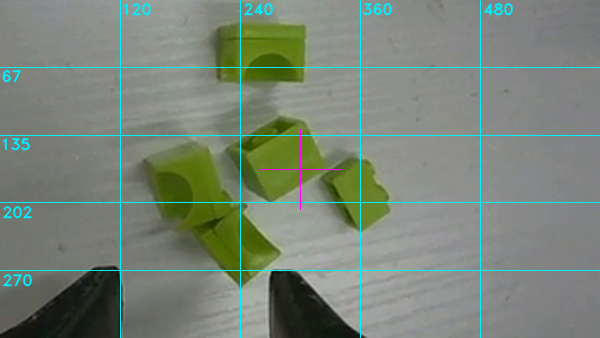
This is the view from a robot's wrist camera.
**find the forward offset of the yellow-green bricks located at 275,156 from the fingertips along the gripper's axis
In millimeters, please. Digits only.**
28

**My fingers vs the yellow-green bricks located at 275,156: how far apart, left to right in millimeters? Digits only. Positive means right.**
16

